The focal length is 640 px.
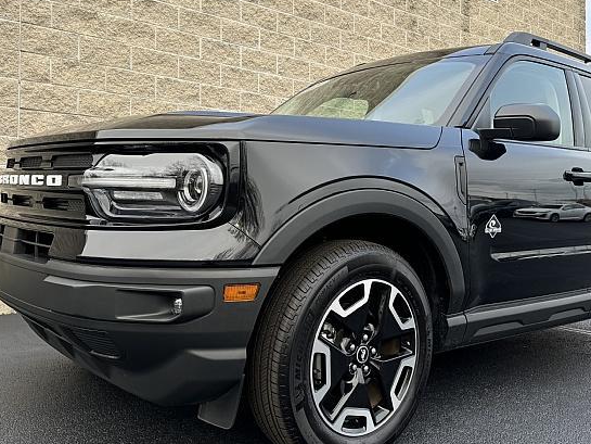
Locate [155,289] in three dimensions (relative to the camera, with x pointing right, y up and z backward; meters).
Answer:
(-0.45, -0.22, -2.10)

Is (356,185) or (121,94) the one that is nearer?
(356,185)

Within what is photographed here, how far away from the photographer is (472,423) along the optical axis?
2.96 metres

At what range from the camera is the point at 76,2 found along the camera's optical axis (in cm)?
581

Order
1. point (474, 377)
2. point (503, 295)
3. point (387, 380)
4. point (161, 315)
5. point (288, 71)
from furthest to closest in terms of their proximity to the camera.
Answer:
point (288, 71) > point (474, 377) > point (503, 295) > point (387, 380) > point (161, 315)

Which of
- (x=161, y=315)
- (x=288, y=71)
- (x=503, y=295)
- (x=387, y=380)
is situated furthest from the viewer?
(x=288, y=71)

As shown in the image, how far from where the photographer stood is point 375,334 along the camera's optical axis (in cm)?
255

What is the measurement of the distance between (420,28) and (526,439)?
7.46 m

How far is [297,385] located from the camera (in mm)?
2282

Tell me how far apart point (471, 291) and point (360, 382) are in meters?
0.74

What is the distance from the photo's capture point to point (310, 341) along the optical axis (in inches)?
91.6

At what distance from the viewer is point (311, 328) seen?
7.62ft

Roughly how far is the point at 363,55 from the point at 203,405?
21.9 ft

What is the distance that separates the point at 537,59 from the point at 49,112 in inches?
162

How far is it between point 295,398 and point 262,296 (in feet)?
1.26

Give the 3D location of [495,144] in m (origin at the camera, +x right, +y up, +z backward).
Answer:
(0.95, 0.37, -3.01)

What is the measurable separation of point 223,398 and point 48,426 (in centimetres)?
105

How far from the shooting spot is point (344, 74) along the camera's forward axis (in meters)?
4.00

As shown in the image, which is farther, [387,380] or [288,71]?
[288,71]

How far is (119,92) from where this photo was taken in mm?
6100

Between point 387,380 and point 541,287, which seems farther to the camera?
point 541,287

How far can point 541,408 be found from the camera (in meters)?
3.18

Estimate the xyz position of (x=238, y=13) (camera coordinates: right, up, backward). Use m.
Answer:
(-0.62, 2.25, -6.92)
